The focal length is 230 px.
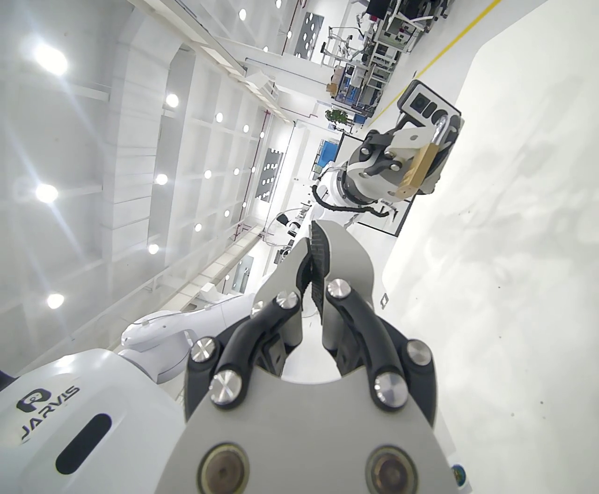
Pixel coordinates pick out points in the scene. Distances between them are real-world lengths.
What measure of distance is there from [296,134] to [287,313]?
22.717ft

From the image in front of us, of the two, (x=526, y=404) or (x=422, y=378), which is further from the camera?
(x=526, y=404)

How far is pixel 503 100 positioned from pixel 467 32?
2937 millimetres

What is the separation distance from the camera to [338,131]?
20.238 ft

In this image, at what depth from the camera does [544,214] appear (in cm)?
23.1

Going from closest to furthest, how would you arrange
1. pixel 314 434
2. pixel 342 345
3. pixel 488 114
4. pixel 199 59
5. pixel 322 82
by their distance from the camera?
1. pixel 314 434
2. pixel 342 345
3. pixel 488 114
4. pixel 199 59
5. pixel 322 82

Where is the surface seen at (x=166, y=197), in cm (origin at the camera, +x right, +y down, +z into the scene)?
(-240.7, -65.8, 391.9)

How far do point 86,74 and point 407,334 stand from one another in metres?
3.557

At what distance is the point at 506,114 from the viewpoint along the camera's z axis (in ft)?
1.111

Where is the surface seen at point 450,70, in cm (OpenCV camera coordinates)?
(160.8, -176.7, 230.8)

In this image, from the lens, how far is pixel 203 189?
16.037 ft

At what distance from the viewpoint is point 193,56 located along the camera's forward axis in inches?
129.14

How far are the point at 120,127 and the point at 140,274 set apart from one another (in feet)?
8.362

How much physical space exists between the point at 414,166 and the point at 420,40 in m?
5.452

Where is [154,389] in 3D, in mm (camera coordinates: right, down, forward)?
(-223, 236, 319)

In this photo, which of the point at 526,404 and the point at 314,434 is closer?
the point at 314,434

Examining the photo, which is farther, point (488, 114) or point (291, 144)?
point (291, 144)

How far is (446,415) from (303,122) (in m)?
6.976

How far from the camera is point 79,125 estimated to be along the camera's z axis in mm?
2263

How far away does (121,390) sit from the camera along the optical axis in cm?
28.2

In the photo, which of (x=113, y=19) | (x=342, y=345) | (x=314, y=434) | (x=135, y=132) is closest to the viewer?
(x=314, y=434)

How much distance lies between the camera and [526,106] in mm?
299

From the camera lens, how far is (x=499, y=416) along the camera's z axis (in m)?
0.204
